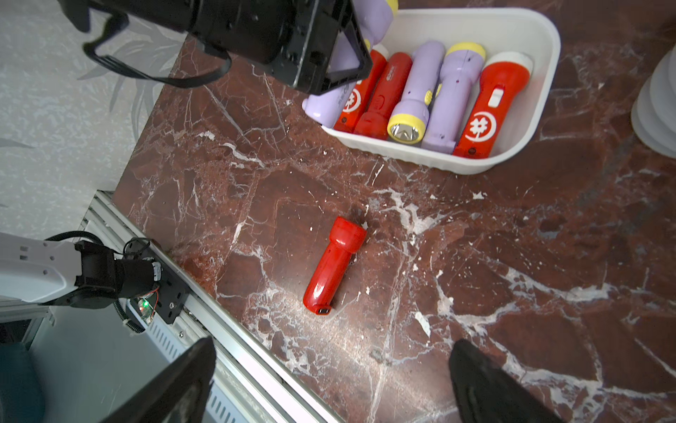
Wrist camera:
The displacement from the fingertips to the white tub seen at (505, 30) in the end-effector frame is 192 millimetres right, 139 millimetres up and 257 millimetres forward.
Relative to the end effector, the emblem red flashlight seen at (348, 234) falls on the right.
In the gripper's forward direction, the gap from the tips to the emblem red flashlight seen at (348, 234) measures 192 millimetres.
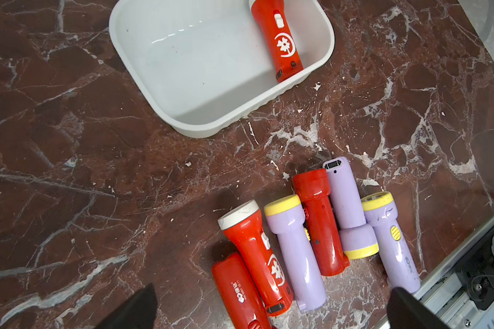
The displacement from the fingertips to the shallow white plastic tub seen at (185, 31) in the end-effector frame is 115 millimetres left, 91 millimetres up and 304 millimetres forward.
Relative to the end effector, the red flashlight seen at (311, 183) falls on the right.
In the gripper's forward direction, the gap from the tips to the red flashlight seen at (311, 183) measures 187 millimetres.
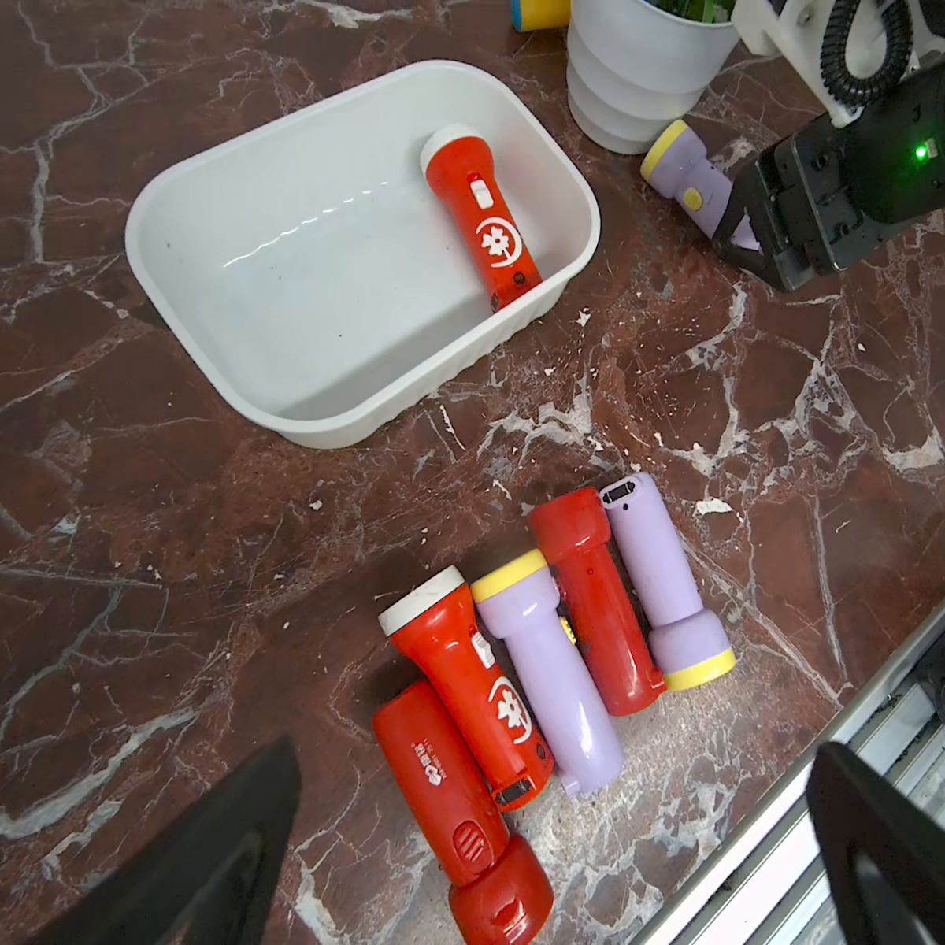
The displacement from the fingertips to the shallow white plastic tub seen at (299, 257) in the end-effector frame is 164 millimetres left, 48 millimetres up and 306 millimetres forward.
Relative to the end effector, the white flower pot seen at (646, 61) falls on the right.
In the gripper's forward direction, the gap from the tips to the white flower pot measures 371 millimetres.
